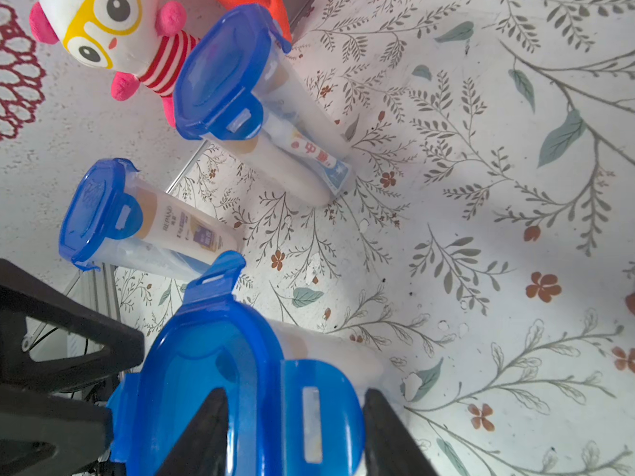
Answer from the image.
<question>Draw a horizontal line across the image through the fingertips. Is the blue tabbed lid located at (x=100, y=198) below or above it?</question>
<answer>above</answer>
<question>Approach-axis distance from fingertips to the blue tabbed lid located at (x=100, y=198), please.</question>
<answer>17 centimeters</answer>
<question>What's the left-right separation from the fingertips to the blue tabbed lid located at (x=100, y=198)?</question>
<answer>15 centimeters to the left</answer>
